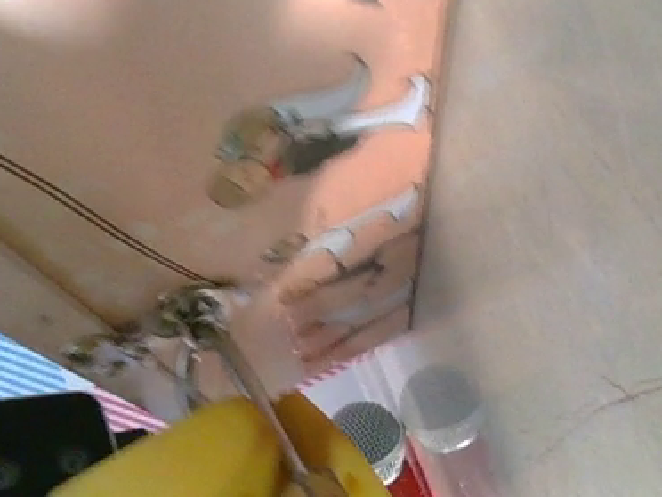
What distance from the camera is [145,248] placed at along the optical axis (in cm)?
12.6

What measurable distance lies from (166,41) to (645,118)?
6.0 centimetres

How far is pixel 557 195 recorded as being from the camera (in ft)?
0.315

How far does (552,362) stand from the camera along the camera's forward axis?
12.3 cm

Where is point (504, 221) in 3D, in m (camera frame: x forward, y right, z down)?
(0.119, 0.030, -0.005)

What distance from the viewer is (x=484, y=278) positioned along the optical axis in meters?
0.143

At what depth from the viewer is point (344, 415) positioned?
16.23 inches

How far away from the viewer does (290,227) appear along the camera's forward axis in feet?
0.478

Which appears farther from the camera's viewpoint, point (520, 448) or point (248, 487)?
point (520, 448)

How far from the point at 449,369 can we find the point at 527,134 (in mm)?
130

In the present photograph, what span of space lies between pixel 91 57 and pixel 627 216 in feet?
0.223

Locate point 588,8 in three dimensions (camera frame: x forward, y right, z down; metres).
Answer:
(0.073, 0.027, -0.025)

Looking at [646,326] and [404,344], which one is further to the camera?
[404,344]

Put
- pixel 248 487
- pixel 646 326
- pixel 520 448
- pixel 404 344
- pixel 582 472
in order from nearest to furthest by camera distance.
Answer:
pixel 646 326, pixel 248 487, pixel 582 472, pixel 520 448, pixel 404 344

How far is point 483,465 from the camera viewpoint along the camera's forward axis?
22.8 centimetres

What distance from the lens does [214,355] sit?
154mm

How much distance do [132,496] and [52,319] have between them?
0.036 metres

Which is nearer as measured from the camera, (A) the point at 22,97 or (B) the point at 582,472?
(A) the point at 22,97

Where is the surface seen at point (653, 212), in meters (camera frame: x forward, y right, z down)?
(0.074, 0.036, -0.004)

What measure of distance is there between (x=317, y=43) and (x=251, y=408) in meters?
0.060

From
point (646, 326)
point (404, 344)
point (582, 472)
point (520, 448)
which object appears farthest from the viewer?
point (404, 344)

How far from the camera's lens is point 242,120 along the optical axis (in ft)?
0.370
